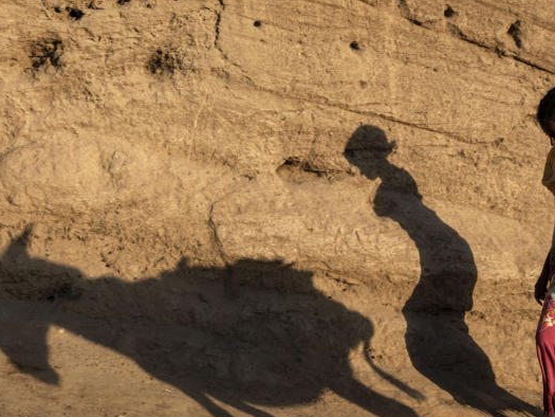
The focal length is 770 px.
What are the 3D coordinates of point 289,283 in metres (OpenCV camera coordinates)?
(0.06, 0.41, 4.28)

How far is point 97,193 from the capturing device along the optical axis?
4.14m

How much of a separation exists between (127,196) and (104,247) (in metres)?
0.32

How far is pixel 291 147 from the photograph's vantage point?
440 cm

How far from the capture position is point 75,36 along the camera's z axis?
4201 mm

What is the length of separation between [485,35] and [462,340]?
1.73 metres

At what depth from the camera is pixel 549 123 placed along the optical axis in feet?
11.8

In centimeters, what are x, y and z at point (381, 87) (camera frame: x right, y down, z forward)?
(58, -69, 444)

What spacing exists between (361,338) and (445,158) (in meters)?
1.15

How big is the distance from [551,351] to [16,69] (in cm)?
315

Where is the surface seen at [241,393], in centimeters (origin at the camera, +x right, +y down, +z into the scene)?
(-18, 93, 387)

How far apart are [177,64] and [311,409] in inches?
78.2

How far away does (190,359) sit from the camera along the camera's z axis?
4012 mm

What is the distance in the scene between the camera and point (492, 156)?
457cm

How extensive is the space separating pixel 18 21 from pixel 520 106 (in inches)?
115

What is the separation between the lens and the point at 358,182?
14.7 feet

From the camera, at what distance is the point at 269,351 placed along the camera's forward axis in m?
4.16

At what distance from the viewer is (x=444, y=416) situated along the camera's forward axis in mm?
3942
